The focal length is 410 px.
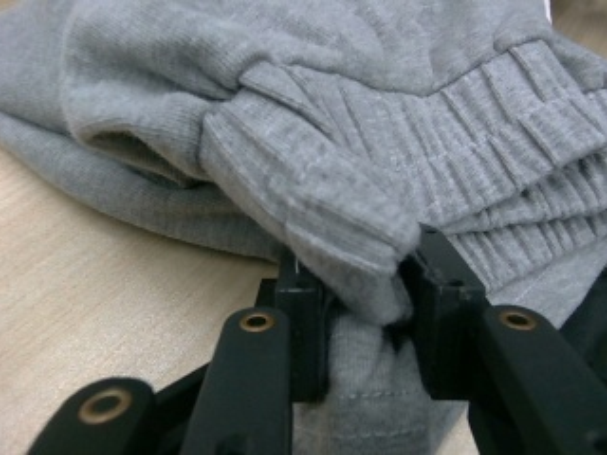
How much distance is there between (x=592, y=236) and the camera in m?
0.111

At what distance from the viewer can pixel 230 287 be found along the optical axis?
0.106m

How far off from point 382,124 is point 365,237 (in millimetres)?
38

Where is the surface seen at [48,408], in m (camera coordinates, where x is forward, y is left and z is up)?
(0.093, 0.056, -0.040)

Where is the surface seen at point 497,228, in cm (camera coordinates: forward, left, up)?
(10.7, -5.2, 0.0)

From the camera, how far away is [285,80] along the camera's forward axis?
0.090 meters

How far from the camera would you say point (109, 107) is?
89 mm

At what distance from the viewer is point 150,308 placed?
10.7 centimetres

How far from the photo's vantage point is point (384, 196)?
0.081 metres

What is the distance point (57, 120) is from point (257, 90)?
0.050 meters

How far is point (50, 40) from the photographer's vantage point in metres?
0.116

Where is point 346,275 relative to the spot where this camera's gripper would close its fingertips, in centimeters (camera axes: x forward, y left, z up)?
(-3.1, 0.8, -0.2)

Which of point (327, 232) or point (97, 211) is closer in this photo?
point (327, 232)

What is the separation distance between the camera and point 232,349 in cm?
6.3

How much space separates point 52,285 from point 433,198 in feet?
0.317

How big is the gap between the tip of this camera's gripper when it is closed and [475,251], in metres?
0.030

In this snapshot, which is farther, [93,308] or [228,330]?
[93,308]

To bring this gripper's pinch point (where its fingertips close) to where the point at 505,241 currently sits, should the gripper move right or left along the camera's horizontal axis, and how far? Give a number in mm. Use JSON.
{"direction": "right", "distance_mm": 37}

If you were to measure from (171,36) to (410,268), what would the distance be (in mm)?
69

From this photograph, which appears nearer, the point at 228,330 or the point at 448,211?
the point at 228,330

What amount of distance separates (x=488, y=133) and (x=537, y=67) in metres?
0.031

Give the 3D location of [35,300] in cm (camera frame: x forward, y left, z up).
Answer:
(10.4, 6.5, -1.8)

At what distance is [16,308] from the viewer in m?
0.102

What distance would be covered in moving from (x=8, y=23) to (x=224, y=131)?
8.7 cm

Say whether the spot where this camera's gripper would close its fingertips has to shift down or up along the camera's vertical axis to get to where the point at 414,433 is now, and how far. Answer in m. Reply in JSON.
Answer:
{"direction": "down", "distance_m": 0.033}
